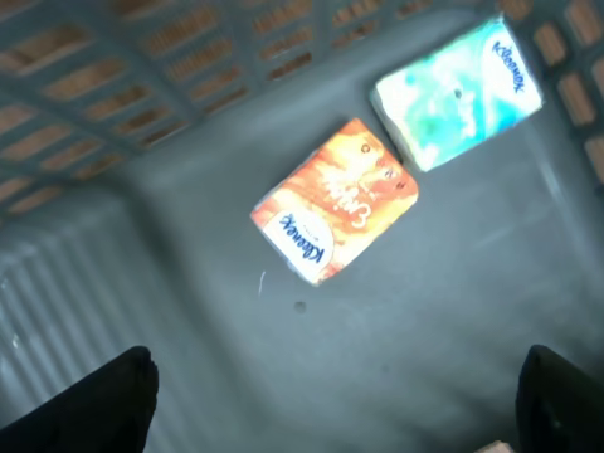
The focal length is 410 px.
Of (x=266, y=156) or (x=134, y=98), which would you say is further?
(x=266, y=156)

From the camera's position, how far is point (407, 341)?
238mm

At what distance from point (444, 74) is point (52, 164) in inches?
7.42

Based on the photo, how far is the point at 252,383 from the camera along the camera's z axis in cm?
24.0

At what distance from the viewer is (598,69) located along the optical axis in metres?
0.19

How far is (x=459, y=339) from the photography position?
0.24 m

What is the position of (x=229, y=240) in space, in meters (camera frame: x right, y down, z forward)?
(-0.041, 0.008, 0.235)

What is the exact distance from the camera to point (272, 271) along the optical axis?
236 millimetres

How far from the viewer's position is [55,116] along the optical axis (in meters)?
0.15

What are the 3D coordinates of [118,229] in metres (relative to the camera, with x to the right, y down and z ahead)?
(-0.104, 0.002, 0.234)

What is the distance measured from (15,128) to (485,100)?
0.665 ft

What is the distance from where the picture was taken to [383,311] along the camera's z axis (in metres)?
0.24

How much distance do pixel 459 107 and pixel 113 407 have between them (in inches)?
7.61

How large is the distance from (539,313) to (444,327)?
56 millimetres

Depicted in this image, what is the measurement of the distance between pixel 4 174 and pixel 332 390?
0.645ft

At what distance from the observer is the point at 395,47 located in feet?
0.73

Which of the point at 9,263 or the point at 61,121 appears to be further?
the point at 9,263

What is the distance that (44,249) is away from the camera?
0.23m

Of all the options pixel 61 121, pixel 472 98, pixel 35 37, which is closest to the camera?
pixel 35 37

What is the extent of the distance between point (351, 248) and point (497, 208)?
0.10 m

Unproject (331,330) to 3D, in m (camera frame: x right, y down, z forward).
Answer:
(0.017, 0.061, 0.238)

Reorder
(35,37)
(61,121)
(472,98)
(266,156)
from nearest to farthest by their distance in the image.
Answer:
(35,37), (61,121), (472,98), (266,156)

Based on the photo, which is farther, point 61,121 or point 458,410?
point 458,410
